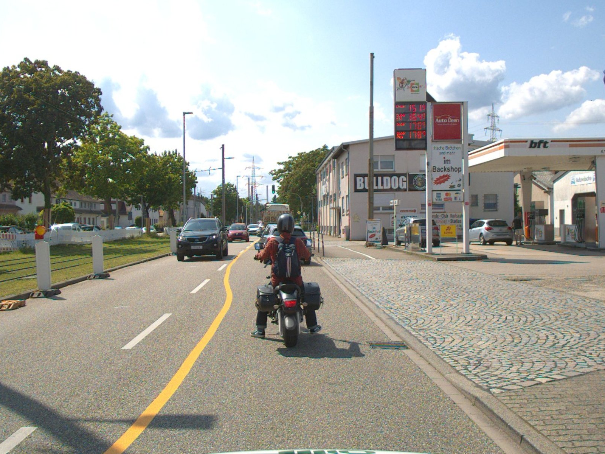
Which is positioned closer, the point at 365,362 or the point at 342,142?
the point at 365,362

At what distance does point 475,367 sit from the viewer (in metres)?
6.54

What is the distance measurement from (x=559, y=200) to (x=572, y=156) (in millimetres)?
20683

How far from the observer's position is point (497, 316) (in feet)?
31.0

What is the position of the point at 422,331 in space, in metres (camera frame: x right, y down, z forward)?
(1.69, 1.40, 8.65)

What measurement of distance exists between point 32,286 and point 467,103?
59.6 ft

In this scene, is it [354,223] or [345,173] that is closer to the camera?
[354,223]

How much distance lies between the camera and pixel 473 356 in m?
6.98

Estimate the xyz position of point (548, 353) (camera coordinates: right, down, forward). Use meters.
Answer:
(2.79, 1.37, 6.97)

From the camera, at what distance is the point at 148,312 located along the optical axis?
1057 cm

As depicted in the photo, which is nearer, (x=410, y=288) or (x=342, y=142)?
(x=410, y=288)

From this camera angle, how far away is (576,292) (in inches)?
481

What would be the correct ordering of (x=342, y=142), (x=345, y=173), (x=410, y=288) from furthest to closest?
(x=345, y=173)
(x=342, y=142)
(x=410, y=288)

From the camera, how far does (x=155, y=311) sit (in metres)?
10.7

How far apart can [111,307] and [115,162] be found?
4853 cm

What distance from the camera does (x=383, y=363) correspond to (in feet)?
22.9

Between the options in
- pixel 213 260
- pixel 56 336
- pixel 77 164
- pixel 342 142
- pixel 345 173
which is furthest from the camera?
pixel 345 173

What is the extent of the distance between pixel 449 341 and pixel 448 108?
1893 centimetres

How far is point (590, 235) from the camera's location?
29968 millimetres

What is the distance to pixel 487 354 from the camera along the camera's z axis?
23.3 feet

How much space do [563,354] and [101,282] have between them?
12.7 meters

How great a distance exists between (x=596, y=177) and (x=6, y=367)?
28.2 m

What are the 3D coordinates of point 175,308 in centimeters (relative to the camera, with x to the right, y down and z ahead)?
(-232, 142, 1111)
